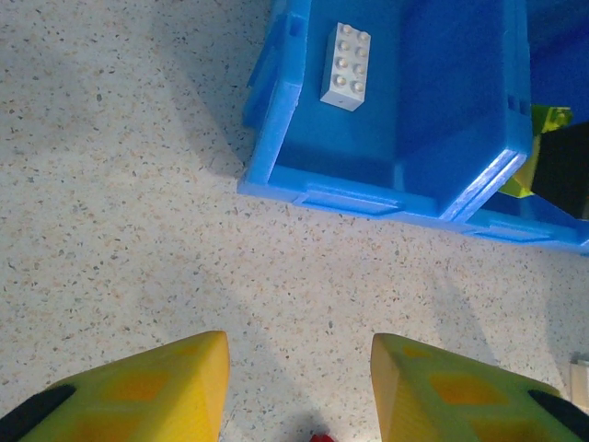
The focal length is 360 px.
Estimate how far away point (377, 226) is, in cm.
30.5
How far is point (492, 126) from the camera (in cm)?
22.7
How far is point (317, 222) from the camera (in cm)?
28.6
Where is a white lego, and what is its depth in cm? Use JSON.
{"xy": [348, 43], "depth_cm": 29.1}
